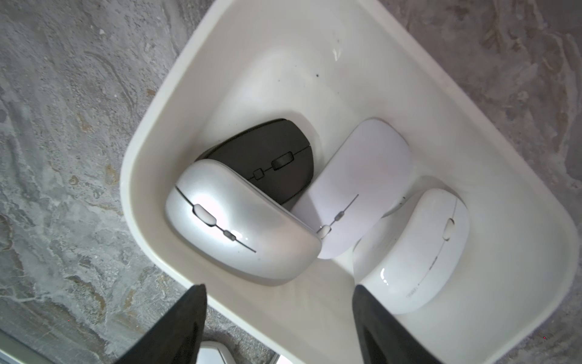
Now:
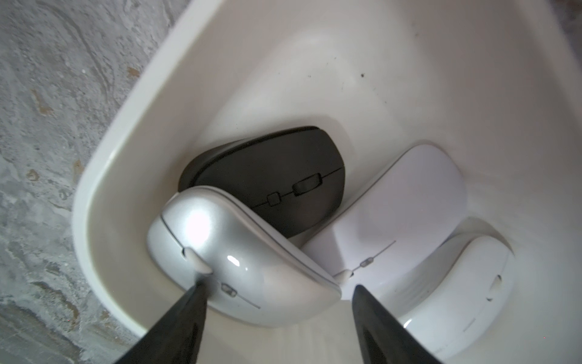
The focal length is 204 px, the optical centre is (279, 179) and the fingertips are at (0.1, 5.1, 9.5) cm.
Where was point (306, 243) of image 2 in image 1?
[291, 209]
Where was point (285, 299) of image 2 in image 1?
[277, 243]
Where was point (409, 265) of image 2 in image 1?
[375, 217]
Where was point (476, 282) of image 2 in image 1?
[432, 226]
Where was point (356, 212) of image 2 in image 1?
[325, 176]
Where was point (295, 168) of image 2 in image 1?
[271, 149]
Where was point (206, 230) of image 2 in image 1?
[211, 190]
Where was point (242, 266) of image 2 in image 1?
[240, 216]
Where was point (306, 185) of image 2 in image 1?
[281, 161]
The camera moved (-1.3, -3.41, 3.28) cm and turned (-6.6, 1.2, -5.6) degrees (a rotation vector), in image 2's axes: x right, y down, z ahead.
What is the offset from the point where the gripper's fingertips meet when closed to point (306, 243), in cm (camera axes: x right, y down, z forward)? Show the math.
Same point in image 1: (291, 209)
Lens distortion: small
With the camera's turn undone = (291, 209) rotated by (6.6, -1.2, 5.6) degrees = (285, 186)
Parallax in y = 186 − 243 = -57 px
Pixels from centre = 186 − 179 = 7 px
Depth = (focal length × move down − pixels from centre × move ahead) ÷ parallax = (204 × (-3.41) − 7 × 3.28) ÷ (-57) = (-695.64 − 22.96) ÷ (-57) = -718.6 ÷ (-57) = 12.6 cm
Right of the camera ≈ 1.7 cm
Down from the camera ≈ 3.7 cm
Offset = (right, down, depth) − fingertips = (1.7, 3.7, 12.6) − (0.1, 5.1, 9.5) = (1.6, -1.4, 3.1) cm
Would the fingertips close on that exact spot? no
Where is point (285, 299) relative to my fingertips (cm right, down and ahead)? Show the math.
Same point in image 1: (277, 243)
Lens distortion: small
With the camera's turn undone = (277, 243) rotated by (6.6, -1.2, 5.6) degrees = (268, 217)
Parallax in y = 217 − 299 = -82 px
Pixels from centre = 217 − 179 = 38 px
Depth = (focal length × move down − pixels from centre × move ahead) ÷ parallax = (204 × (-3.41) − 38 × 3.28) ÷ (-82) = (-695.64 − 124.64) ÷ (-82) = -820.28 ÷ (-82) = 10.0 cm
Right of the camera ≈ 0.3 cm
Down from the camera ≈ 5.5 cm
Offset = (right, down, depth) − fingertips = (0.3, 5.5, 10.0) − (0.1, 5.1, 9.5) = (0.2, 0.4, 0.5) cm
Would the fingertips close on that exact spot? yes
